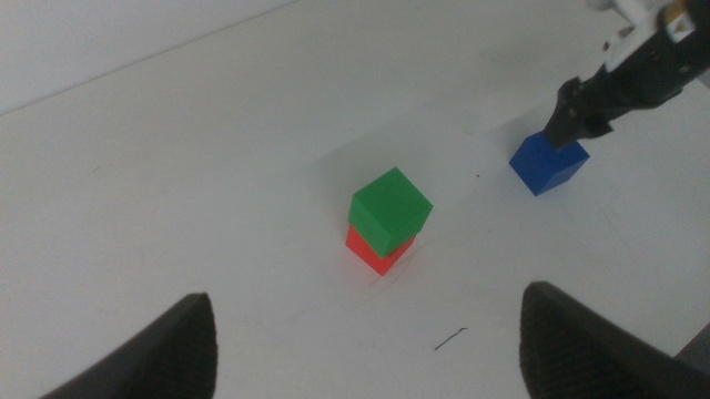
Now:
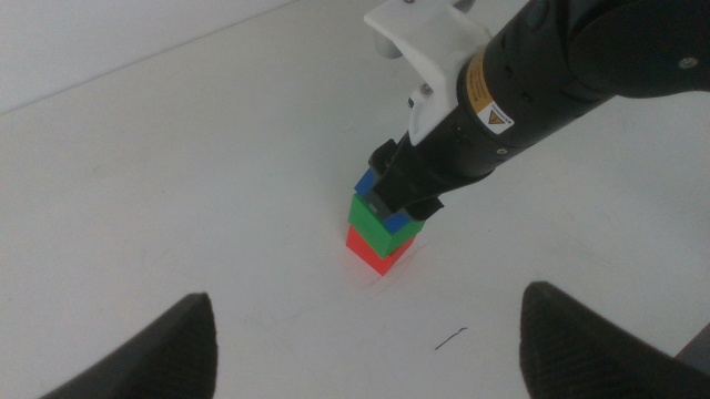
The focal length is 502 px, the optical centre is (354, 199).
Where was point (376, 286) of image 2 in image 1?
[375, 287]
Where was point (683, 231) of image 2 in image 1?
[684, 230]
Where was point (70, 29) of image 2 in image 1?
[69, 30]
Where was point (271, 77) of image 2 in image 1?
[270, 77]
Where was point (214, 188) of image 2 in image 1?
[214, 189]
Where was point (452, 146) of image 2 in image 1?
moved
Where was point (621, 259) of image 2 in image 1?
[621, 259]
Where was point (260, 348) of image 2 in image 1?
[260, 349]
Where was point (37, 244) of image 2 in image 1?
[37, 245]
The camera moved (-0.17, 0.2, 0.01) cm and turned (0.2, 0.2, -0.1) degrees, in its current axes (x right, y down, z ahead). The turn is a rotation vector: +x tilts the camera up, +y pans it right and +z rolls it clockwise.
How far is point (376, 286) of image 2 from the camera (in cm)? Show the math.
Same point in image 1: (375, 287)
Lens distortion: small
Corrected for the turn = (375, 287) rotated by (-0.2, -0.2, 0.1) degrees = (373, 289)
Shift in x = 373 - 376 = -3 px, too small to triangulate
Depth by eye ≈ 49.1 cm
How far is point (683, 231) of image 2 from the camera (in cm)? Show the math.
Same point in image 1: (684, 230)
Lens distortion: small
Corrected for the turn = (684, 230) rotated by (-0.2, -0.2, 0.1) degrees = (682, 232)
Shift in x = 682 - 683 = -1 px, too small to triangulate
Depth by eye ≈ 55.4 cm
